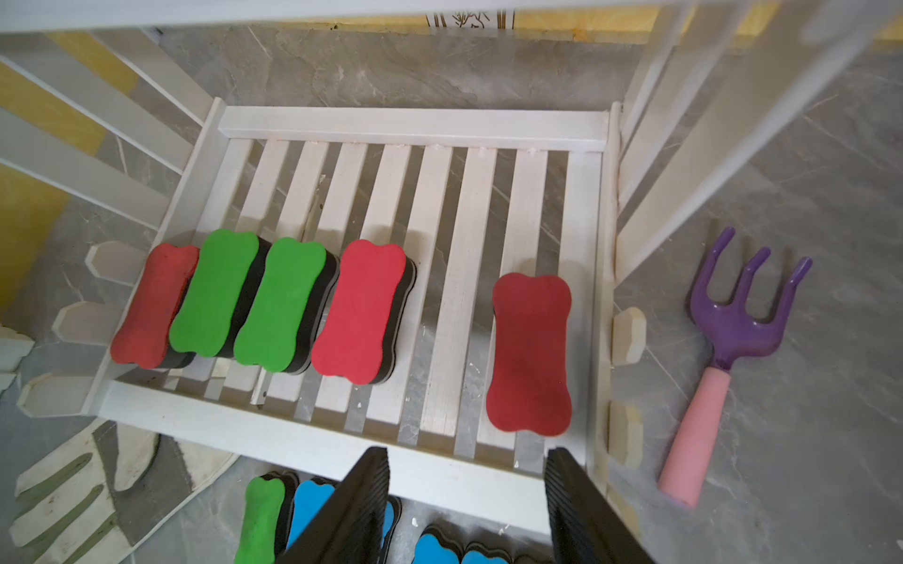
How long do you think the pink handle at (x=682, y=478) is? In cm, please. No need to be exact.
10 cm
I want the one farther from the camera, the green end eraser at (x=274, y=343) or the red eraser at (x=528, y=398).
the green end eraser
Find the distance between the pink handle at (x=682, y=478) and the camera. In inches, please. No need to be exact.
9 in
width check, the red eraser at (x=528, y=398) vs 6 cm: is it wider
no
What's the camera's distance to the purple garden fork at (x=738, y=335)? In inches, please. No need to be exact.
11 in
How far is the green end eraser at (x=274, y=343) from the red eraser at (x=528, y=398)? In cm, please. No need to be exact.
14 cm
